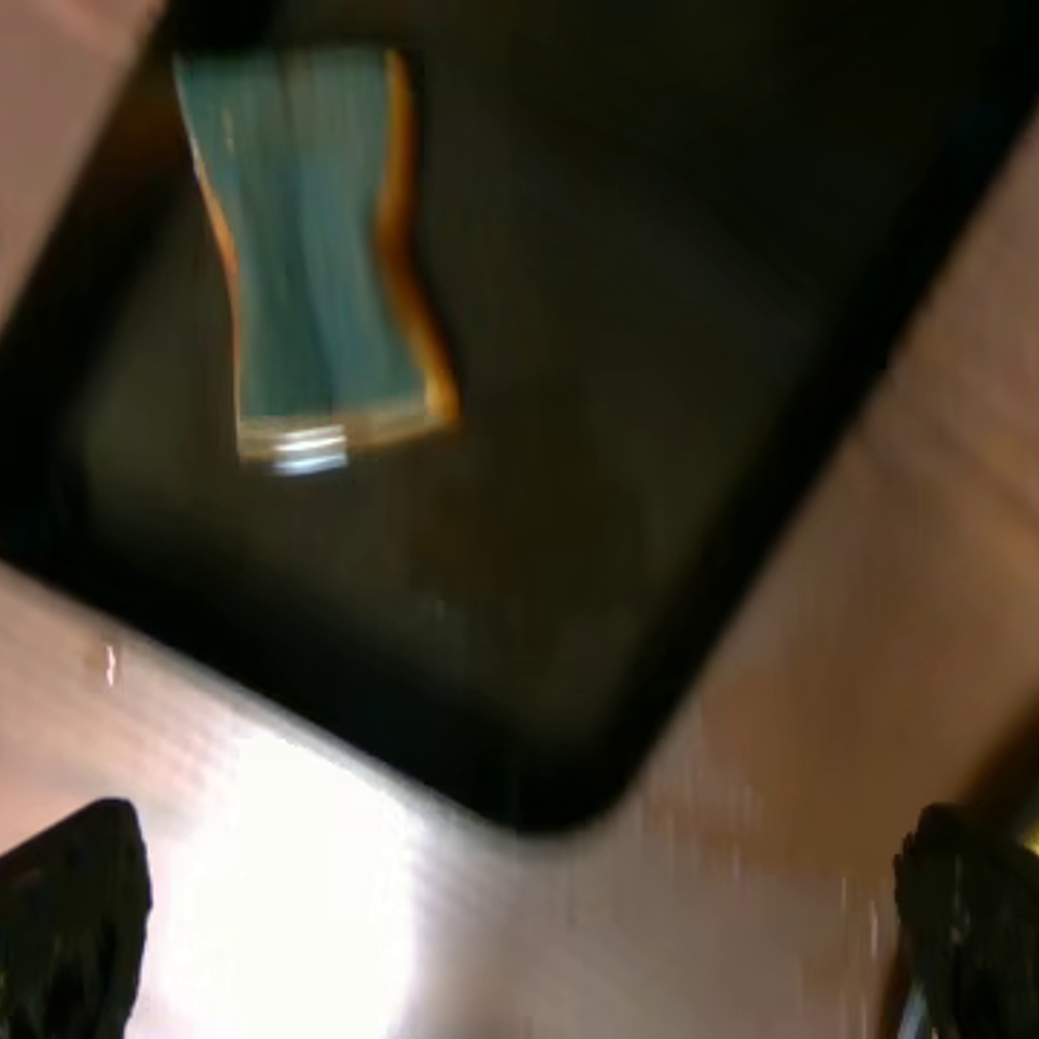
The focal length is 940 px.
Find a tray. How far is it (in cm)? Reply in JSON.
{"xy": [705, 160], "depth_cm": 25.2}
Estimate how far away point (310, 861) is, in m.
0.276
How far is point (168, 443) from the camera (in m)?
0.260
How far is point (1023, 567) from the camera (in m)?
0.265
